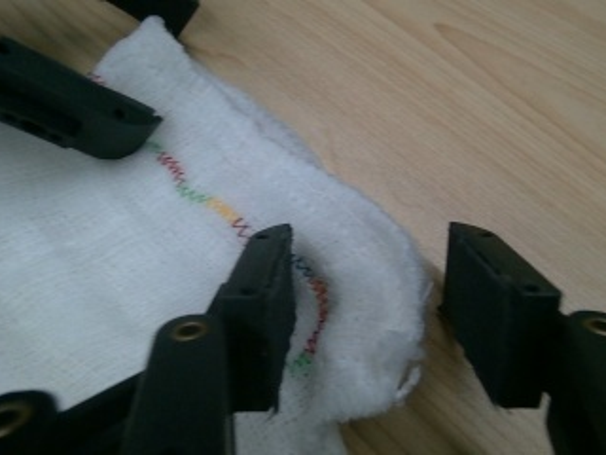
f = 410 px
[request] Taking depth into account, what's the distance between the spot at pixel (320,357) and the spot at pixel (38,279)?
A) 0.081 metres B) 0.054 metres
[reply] A
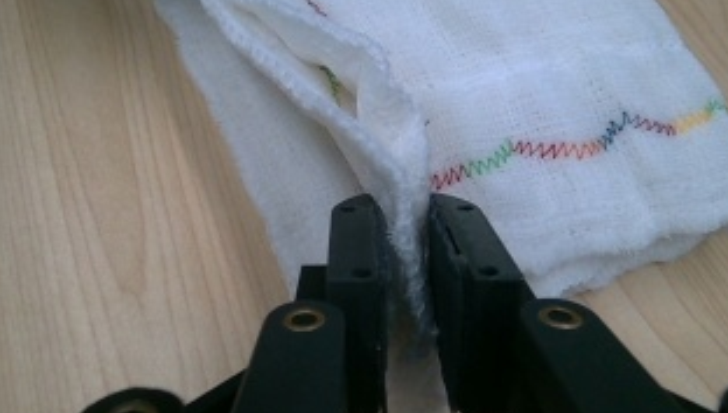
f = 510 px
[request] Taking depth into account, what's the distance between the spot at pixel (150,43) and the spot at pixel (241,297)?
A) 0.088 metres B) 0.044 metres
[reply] A
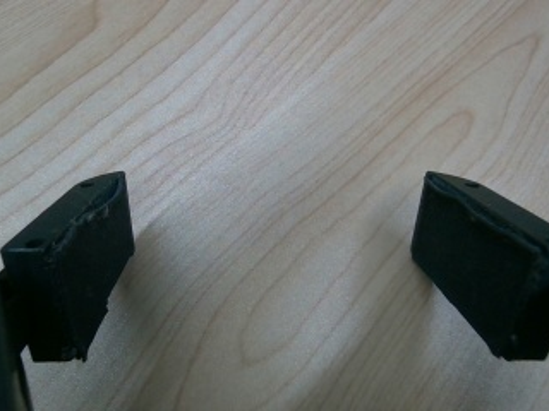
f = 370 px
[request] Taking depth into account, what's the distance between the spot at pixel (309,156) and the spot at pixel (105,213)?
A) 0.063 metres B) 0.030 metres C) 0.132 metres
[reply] A
